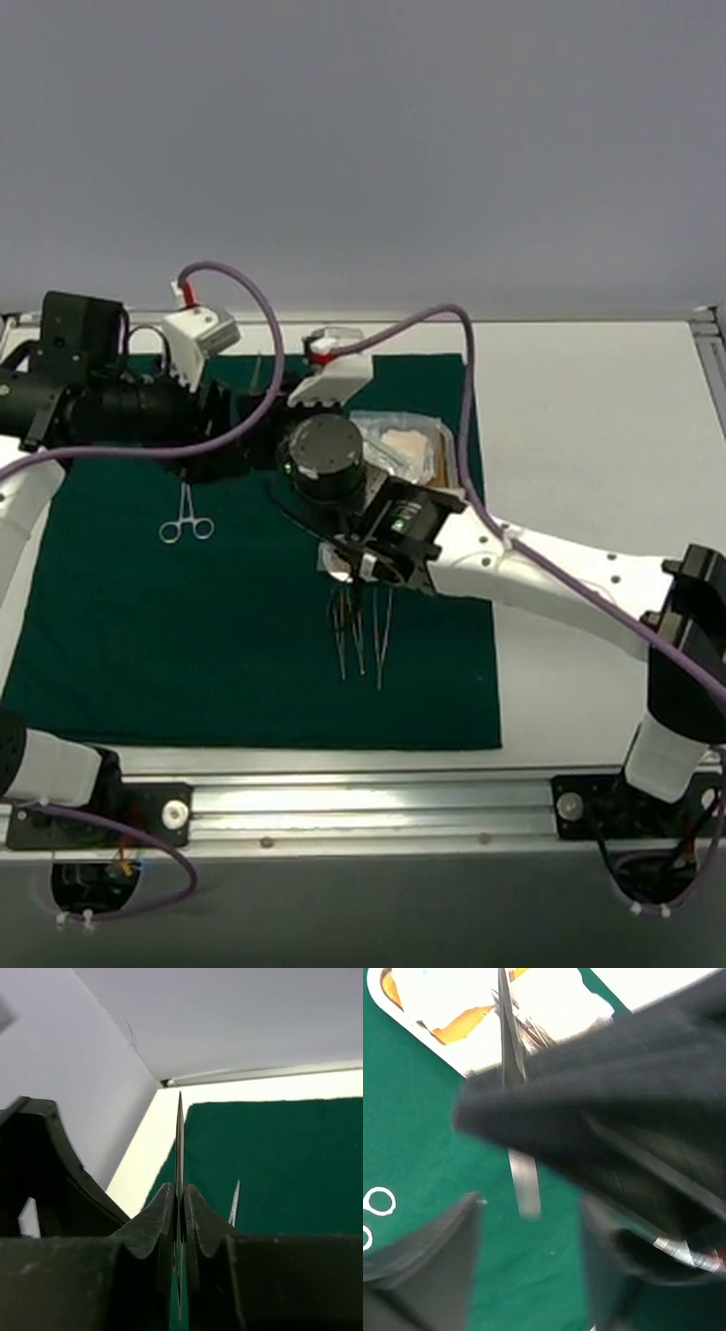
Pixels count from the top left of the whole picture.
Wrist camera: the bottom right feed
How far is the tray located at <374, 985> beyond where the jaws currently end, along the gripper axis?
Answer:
About 29.2 cm, forward only.
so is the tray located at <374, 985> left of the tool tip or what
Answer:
Yep.
